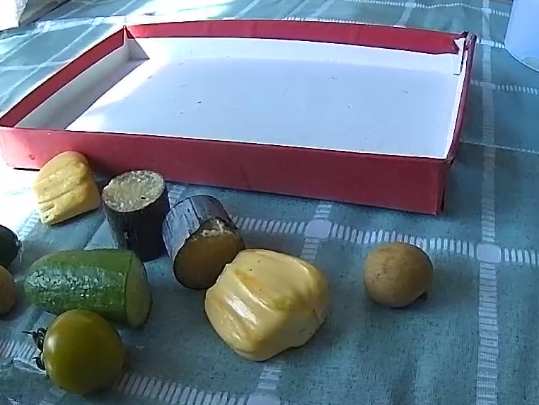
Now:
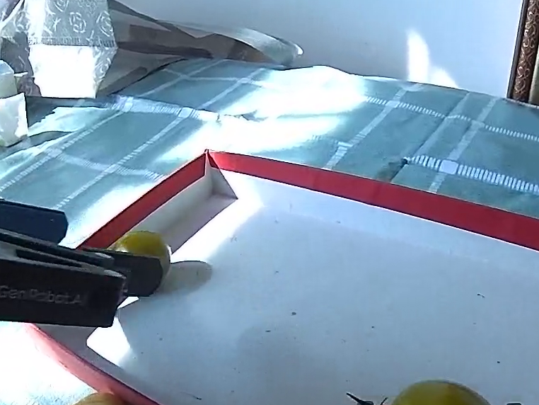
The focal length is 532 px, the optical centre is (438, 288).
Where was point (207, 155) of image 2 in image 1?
[125, 29]
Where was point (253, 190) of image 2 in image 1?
[161, 48]
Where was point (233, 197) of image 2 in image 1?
[146, 58]
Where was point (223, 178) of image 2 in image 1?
[137, 45]
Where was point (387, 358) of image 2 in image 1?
[268, 114]
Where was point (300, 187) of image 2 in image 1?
[197, 38]
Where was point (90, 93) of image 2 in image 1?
[14, 24]
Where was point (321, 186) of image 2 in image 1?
[213, 33]
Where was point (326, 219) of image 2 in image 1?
[218, 56]
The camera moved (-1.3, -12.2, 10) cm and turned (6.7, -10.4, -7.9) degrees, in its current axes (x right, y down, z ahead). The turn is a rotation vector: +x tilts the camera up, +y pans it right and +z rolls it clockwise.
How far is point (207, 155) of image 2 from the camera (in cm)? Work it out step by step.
In image 1: (125, 29)
Lens distortion: too large to triangulate
Depth: about 34.3 cm
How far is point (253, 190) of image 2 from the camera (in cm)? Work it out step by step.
In image 1: (161, 48)
Lens distortion: too large to triangulate
Depth: about 34.9 cm
